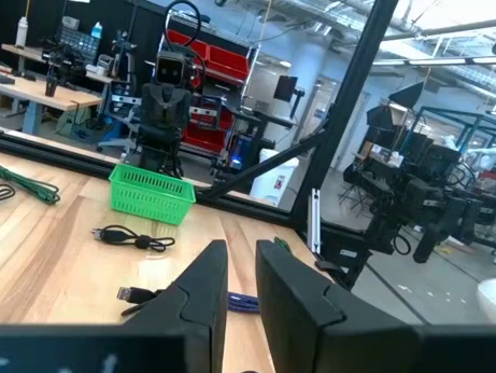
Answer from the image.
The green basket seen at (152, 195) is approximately 13.5 cm in width.
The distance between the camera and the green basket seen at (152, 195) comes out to 58.2 cm.
